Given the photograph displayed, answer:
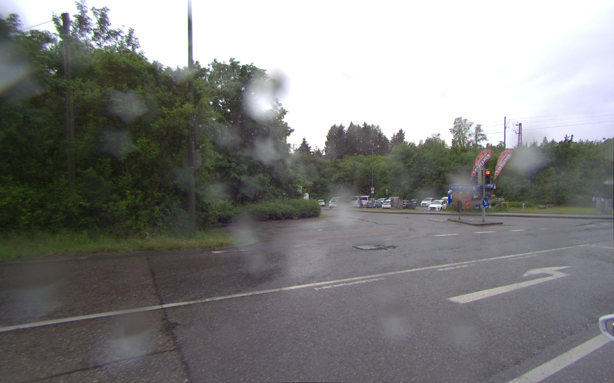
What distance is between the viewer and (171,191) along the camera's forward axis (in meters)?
10.0

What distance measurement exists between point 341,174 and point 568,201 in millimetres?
42196

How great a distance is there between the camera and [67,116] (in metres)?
9.07

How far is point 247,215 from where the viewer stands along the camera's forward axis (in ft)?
75.0

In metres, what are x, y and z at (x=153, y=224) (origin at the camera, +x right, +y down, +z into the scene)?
(-4.56, 0.86, 9.19)

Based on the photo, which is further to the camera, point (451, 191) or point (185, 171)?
point (451, 191)

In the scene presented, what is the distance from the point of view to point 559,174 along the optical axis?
1873 inches

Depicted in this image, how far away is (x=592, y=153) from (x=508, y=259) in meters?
54.7

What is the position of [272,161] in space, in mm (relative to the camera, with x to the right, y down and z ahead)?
(-3011, -2562, 25636)

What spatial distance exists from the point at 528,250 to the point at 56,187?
13024 millimetres

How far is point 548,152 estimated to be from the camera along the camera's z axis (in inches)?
2151

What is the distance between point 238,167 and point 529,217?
2167cm

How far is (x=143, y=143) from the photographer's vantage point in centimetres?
828

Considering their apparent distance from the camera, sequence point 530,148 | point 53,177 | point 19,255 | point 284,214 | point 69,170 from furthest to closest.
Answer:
point 530,148
point 284,214
point 53,177
point 69,170
point 19,255

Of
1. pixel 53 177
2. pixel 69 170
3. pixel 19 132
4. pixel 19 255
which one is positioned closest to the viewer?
pixel 19 255

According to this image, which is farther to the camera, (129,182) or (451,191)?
(451,191)

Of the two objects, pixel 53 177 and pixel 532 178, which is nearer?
pixel 53 177

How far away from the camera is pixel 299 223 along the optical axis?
57.2ft

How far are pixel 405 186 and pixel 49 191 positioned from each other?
2303 inches

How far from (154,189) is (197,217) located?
1.69m

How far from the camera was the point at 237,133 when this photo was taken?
26057 millimetres

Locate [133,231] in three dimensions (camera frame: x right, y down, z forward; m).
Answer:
(-4.90, 1.01, 8.76)

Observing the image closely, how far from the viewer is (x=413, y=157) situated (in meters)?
61.8
